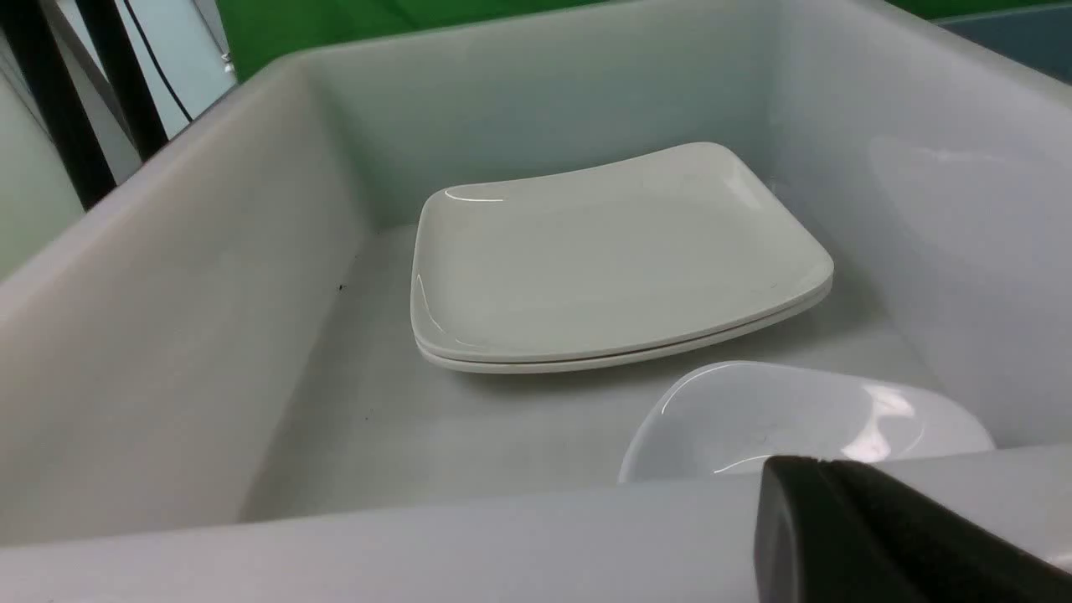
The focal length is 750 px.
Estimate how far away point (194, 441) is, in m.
0.335
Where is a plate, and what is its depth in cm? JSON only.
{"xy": [620, 258], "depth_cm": 46.5}
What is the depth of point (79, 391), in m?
0.273
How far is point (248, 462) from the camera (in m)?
0.374
